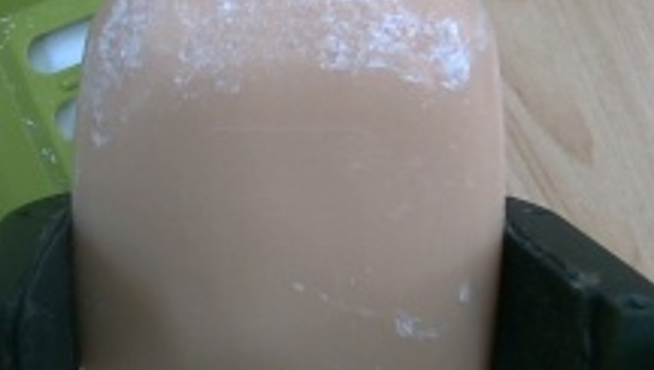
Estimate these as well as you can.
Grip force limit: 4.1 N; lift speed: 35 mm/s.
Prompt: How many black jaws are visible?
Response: There are two black jaws visible.

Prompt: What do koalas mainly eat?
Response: Koalas mainly eat eucalyptus leaves.

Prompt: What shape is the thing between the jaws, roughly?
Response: Rectangular

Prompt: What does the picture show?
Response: A smooth peach-tan block with whitish residue sits between two black gripper jaws, with a green plastic item and a wood-grain surface behind it.

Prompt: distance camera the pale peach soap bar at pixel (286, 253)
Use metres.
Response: 0.07 m from the camera.

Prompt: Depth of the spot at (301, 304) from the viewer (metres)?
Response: That's 0.07 m.

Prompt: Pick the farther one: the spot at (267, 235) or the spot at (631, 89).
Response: That's the spot at (631, 89).

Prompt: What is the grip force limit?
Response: The grip force limit is 4.1 N.

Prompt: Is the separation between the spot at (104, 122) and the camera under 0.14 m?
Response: Yes

